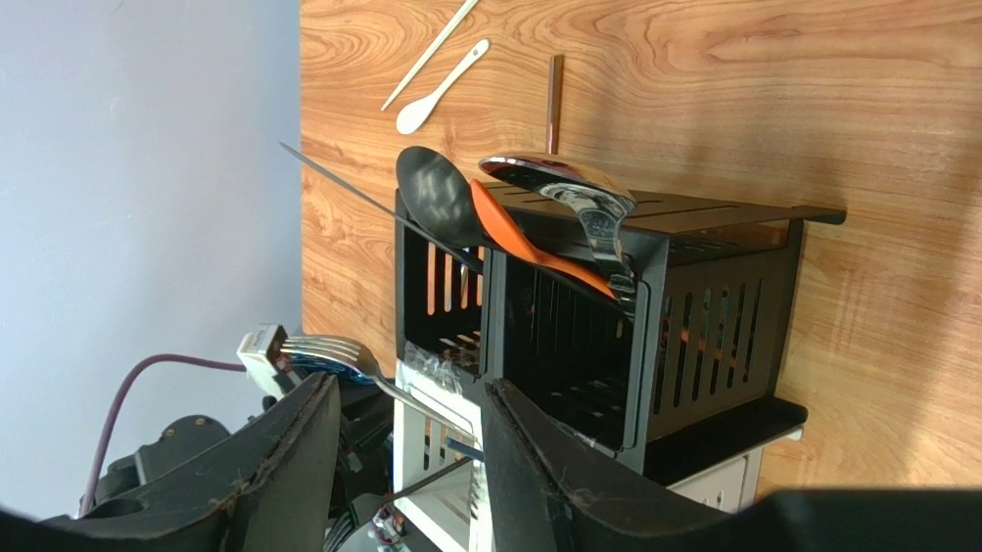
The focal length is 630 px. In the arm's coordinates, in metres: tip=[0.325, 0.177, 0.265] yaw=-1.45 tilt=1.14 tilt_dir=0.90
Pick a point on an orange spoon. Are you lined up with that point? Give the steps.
Orange spoon: at (501, 227)
Going straight down, the gripper lands at: (881, 284)
Gap right in the picture ≈ -0.074 m
Gap up in the picture ≈ 0.028 m
Picture right, in the arm's axes = (cos(yaw), sin(yaw)) = (cos(-1.45), sin(-1.45)) = (0.121, -0.993)
Picture up, in the arm's axes = (-sin(yaw), cos(yaw)) = (0.993, 0.121)
Move = gap right × picture right + gap up × picture up = -0.074 × (0.121, -0.993) + 0.028 × (0.993, 0.121) = (0.019, 0.077) m
New position = tip + move = (0.325, 0.177) + (0.019, 0.077) = (0.344, 0.254) m
Length of the move = √(0.019² + 0.077²) = 0.079 m
Lined up (within 0.02 m)? 0.079 ≥ 0.02, so no
